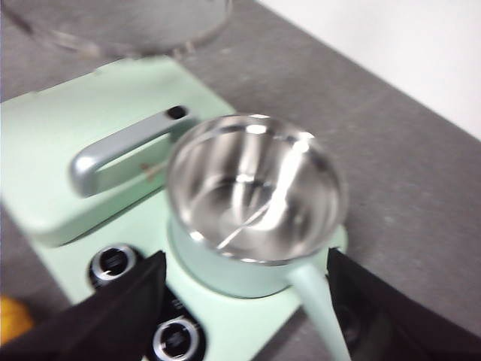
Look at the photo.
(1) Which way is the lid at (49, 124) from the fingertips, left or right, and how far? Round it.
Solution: left: 21 centimetres
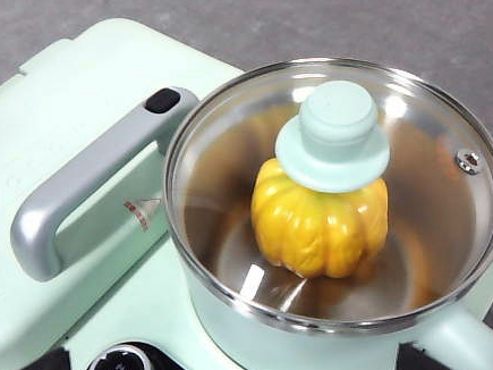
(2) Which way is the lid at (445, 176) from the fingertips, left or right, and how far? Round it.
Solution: right: 11 centimetres
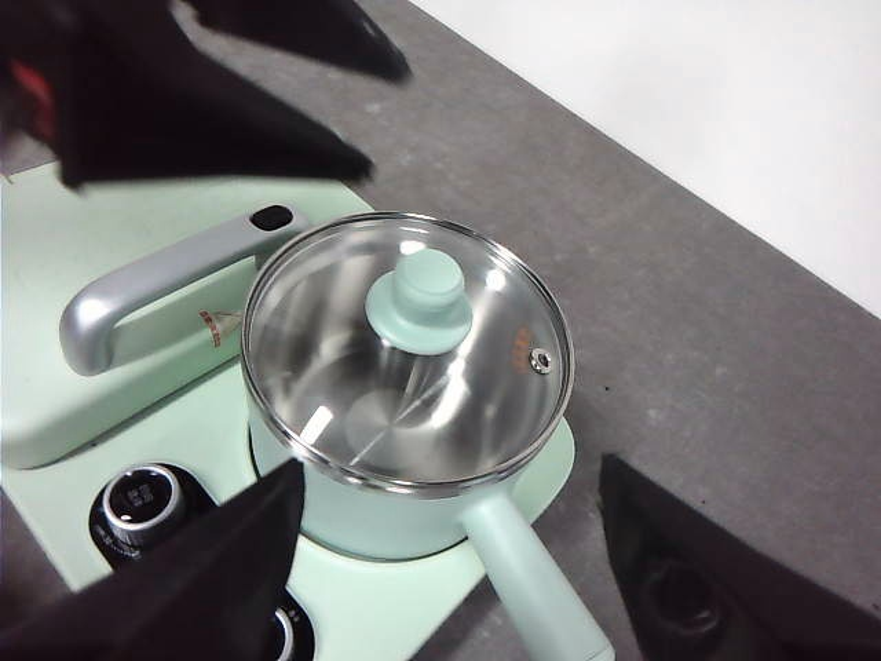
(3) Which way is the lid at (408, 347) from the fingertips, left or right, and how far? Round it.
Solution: left: 2 centimetres
